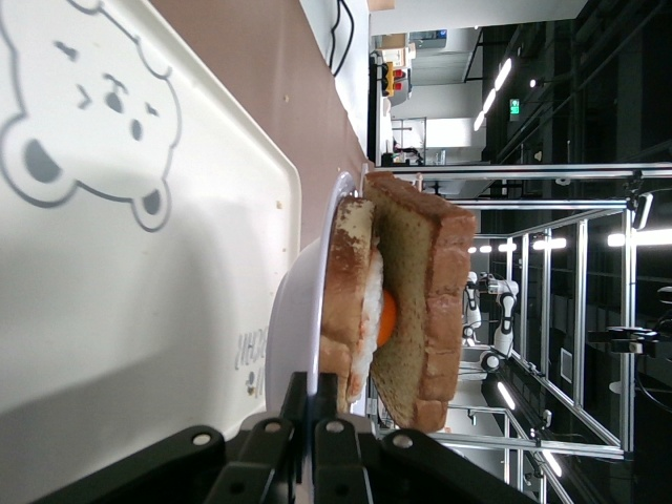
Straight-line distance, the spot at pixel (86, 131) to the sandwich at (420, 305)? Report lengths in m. 0.170 meters
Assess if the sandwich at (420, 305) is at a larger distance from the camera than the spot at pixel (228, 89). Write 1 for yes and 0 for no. 0
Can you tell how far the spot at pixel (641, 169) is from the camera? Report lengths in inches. Estimated at 48.6 inches.
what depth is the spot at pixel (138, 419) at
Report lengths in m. It's about 0.216 meters away.
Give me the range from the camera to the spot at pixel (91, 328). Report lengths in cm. Around 18.4 centimeters.
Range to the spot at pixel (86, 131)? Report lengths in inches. The spot at pixel (86, 131) sits about 7.1 inches away.
